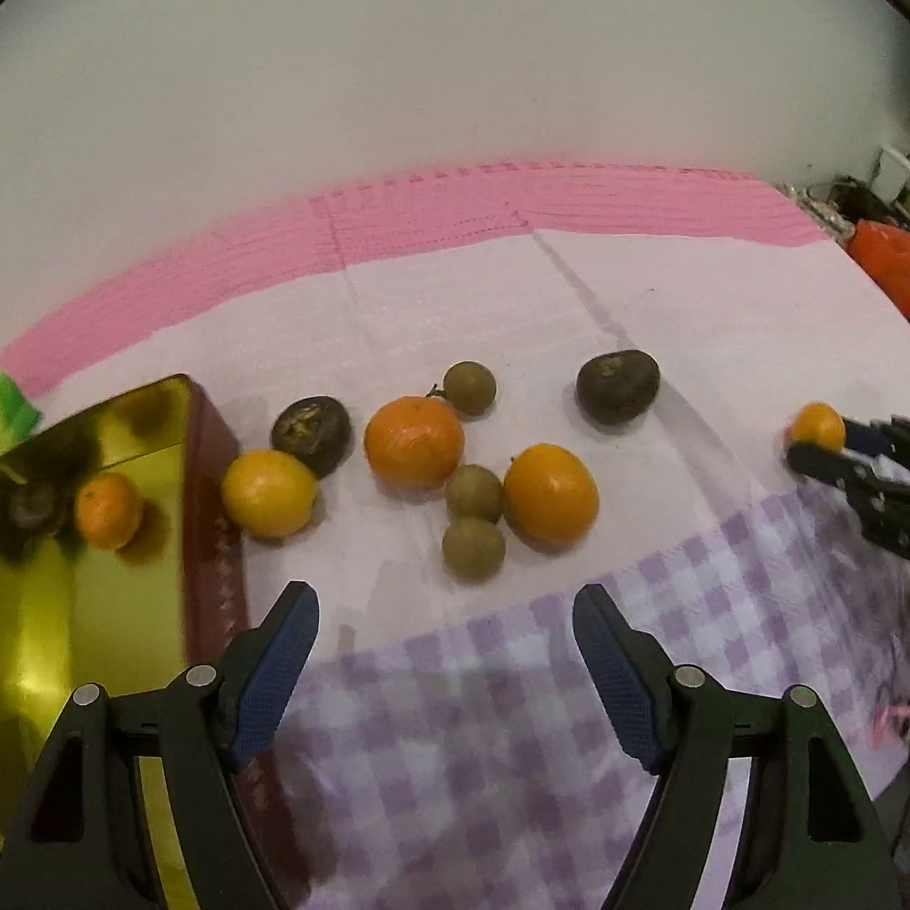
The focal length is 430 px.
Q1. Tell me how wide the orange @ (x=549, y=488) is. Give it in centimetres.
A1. Roughly 3.4cm.

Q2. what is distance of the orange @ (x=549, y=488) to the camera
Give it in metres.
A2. The orange @ (x=549, y=488) sits about 0.154m away.

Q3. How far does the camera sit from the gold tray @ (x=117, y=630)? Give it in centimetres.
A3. Roughly 15.5cm from the viewpoint.

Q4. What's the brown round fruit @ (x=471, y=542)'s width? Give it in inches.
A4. roughly 0.9in

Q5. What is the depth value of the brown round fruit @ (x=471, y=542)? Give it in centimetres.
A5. I'd estimate 15.7cm.

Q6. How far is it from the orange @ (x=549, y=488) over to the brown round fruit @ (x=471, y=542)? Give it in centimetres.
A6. They're about 3.5cm apart.

